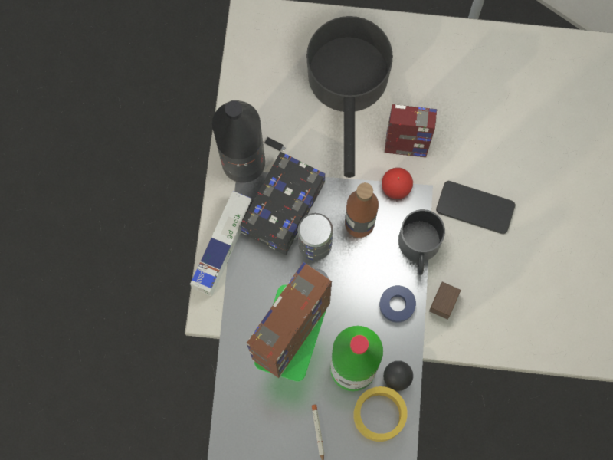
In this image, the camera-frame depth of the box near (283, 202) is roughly 2.27 meters.
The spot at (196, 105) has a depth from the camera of 3.37 meters.
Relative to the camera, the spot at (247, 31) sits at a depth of 2.42 meters.
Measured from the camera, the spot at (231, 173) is 2.30 meters away.
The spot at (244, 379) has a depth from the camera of 2.25 meters.
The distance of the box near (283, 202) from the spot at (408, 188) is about 0.25 meters.
